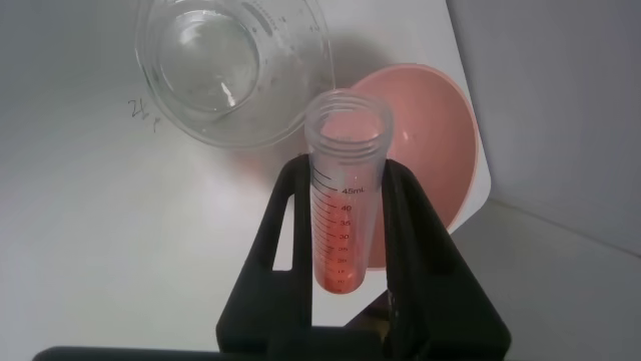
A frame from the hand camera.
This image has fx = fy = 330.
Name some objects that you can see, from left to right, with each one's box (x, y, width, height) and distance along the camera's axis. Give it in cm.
1. clear glass beaker: [135, 0, 200, 147], 22.7 cm
2. clear glass beaker: [304, 89, 89, 205], 11.6 cm
3. pink bowl: [353, 64, 125, 204], 26.8 cm

